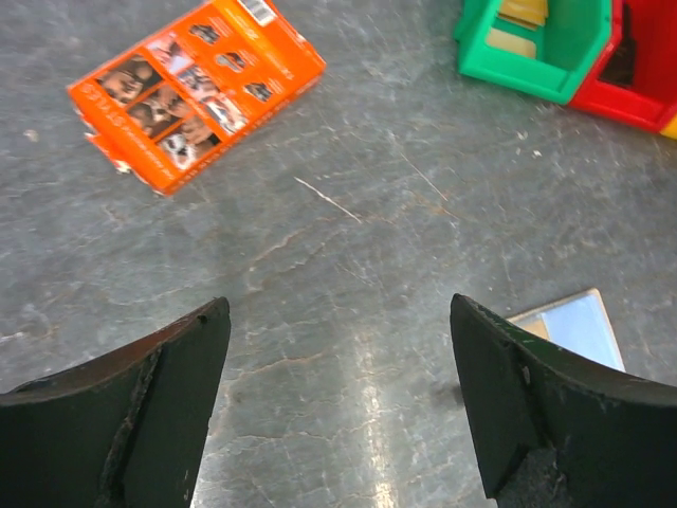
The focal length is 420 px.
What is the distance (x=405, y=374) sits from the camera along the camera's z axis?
35.4 centimetres

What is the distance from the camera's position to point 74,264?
0.995 ft

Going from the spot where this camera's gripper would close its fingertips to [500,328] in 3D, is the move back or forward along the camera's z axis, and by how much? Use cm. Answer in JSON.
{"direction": "back", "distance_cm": 3.8}

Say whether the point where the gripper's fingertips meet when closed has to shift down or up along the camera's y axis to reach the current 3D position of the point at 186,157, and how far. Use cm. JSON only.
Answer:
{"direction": "up", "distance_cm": 9.4}

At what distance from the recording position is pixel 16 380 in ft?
0.93

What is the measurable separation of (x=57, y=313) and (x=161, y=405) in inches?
10.24

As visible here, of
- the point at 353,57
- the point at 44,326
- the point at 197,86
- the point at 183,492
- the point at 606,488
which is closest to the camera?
the point at 606,488

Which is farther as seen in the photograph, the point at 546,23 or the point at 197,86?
the point at 546,23

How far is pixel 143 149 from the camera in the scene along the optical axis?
305mm

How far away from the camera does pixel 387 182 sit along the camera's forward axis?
379 millimetres

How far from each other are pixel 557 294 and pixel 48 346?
0.44m

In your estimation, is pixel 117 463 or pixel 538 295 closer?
pixel 117 463

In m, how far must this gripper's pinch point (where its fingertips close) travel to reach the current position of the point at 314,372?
0.20

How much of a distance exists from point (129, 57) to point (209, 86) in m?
0.06

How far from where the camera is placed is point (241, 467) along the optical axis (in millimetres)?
310

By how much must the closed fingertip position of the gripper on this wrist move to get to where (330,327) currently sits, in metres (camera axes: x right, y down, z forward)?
(-0.010, 0.040, 0.195)

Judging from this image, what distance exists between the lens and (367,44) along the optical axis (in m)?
0.40

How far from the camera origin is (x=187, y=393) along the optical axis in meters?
0.11

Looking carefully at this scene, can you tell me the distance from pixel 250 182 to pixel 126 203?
9.6 cm

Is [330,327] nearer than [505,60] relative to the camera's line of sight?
Yes

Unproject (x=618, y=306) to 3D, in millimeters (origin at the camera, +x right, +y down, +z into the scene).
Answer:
(282, 53, 424)

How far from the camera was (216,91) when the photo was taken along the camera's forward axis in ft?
1.07

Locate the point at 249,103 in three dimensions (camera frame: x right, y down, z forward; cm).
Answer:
(-7.7, -12.2, 33.2)

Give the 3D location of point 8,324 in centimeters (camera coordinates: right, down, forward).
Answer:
(-23.5, 4.8, 28.7)

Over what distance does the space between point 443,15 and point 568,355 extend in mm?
431

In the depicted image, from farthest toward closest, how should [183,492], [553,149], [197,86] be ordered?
[553,149] → [197,86] → [183,492]

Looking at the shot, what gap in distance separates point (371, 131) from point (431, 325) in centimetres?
18.4
